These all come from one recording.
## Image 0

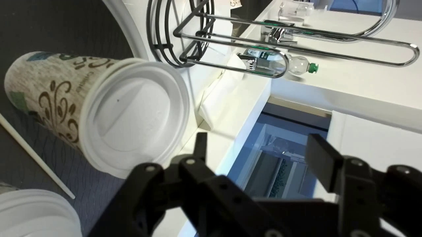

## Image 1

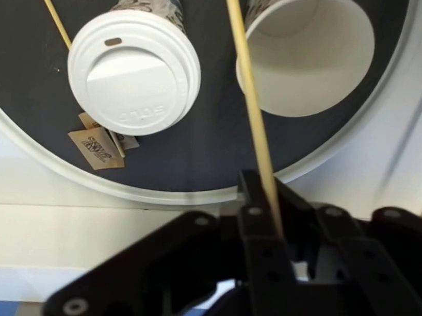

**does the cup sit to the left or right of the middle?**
Right.

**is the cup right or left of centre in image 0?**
Left.

